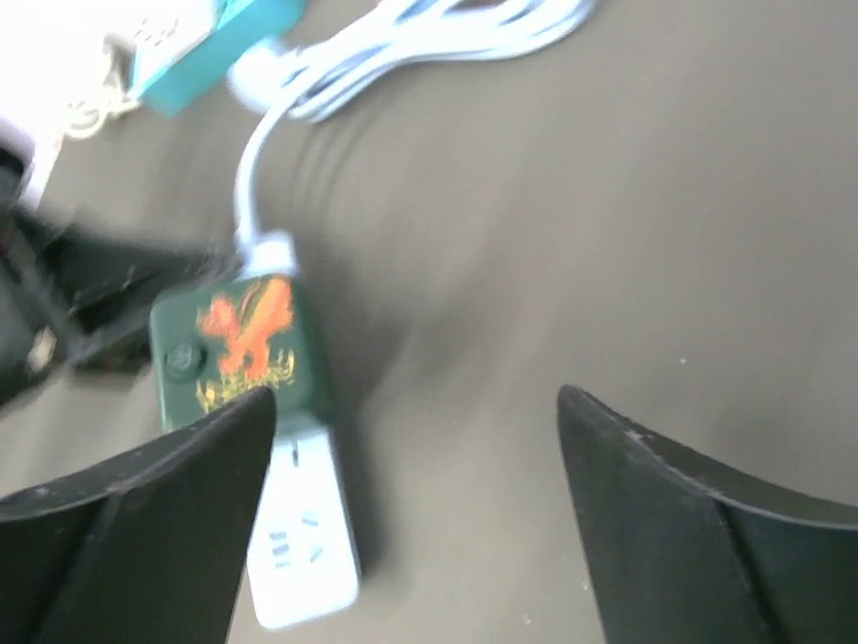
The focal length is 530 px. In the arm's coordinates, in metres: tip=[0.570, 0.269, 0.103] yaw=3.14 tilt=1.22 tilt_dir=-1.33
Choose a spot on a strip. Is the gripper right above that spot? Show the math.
Strip: pixel (306, 537)
Where the gripper would land: (522, 420)
Error right in the picture: about -0.086 m
Error up in the picture: about -0.046 m
Picture right, in the arm's axes = (cos(yaw), sin(yaw)) = (cos(3.14), sin(3.14)) = (-1.000, 0.002)
Picture up, in the arm's axes = (-sin(yaw), cos(yaw)) = (-0.002, -1.000)
Move = error right * picture right + error up * picture up = -0.086 * (-1.000, 0.002) + (-0.046) * (-0.002, -1.000) = (0.086, 0.046) m
Target = tip + move = (0.570, 0.269) + (0.086, 0.046) = (0.656, 0.315) m
Distance to move = sqrt(0.086^2 + 0.046^2) = 0.098 m
Lined up (within 0.02 m)? 0.098 >= 0.02, so no
